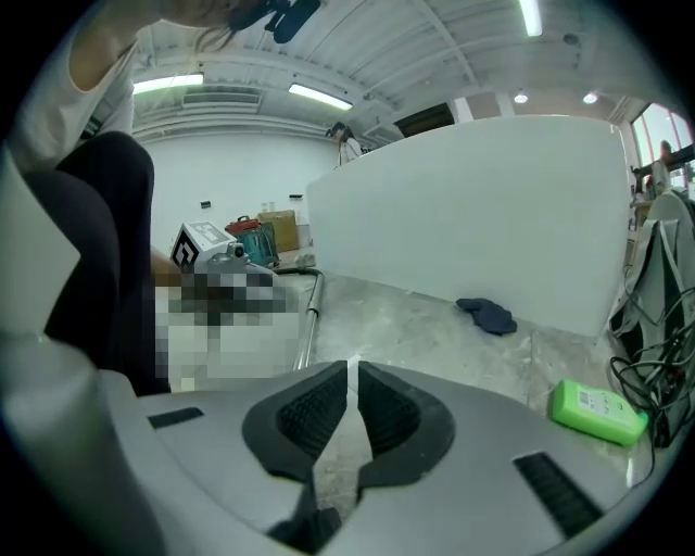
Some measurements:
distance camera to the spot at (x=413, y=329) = 0.40 m.
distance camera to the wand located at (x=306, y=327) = 0.41 m.
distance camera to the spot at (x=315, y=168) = 3.32 m.
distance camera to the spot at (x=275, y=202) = 2.98 m.
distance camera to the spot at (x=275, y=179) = 2.87 m.
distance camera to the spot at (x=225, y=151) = 2.14 m.
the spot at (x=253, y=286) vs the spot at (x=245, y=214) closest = The spot at (x=253, y=286).
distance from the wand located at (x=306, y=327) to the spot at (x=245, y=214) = 3.23 m.
